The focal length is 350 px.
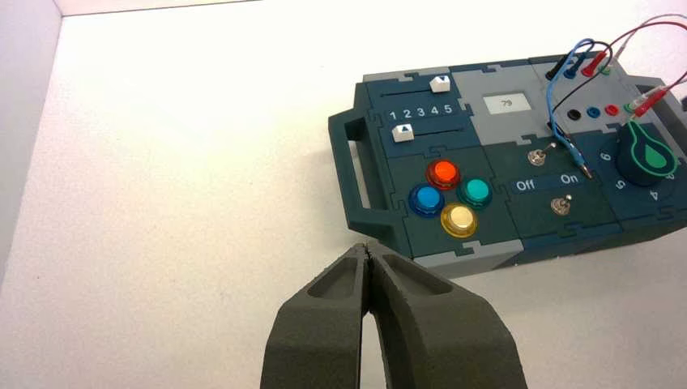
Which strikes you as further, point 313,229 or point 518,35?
point 518,35

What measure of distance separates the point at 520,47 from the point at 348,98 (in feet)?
0.960

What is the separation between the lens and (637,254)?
1.320 feet

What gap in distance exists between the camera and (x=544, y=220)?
0.320 meters

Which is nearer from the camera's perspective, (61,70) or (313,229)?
(313,229)

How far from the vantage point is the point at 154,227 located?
39.2 cm

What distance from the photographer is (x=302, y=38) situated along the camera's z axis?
52.9 centimetres

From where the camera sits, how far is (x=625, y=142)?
34.9 centimetres

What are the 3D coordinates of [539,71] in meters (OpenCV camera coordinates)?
(0.228, -0.144, 0.402)

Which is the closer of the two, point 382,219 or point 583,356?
point 382,219

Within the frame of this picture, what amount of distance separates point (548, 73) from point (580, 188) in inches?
5.71

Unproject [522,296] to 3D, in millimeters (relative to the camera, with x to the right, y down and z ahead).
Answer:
(195, 108, 376)

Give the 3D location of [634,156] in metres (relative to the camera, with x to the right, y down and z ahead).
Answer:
(0.279, -0.038, 0.331)

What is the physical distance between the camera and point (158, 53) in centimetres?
50.3

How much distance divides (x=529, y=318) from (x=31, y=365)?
1.618ft

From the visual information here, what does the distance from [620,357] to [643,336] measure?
38 millimetres

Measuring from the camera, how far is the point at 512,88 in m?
0.389

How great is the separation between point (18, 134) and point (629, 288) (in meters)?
0.720

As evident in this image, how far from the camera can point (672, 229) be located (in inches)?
14.03

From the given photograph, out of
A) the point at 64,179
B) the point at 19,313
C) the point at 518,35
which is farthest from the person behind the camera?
the point at 518,35

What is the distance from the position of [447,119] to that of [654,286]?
301 millimetres

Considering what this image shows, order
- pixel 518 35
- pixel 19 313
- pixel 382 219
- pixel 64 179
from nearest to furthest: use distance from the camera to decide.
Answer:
pixel 382 219 < pixel 19 313 < pixel 64 179 < pixel 518 35

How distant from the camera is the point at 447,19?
0.564 metres
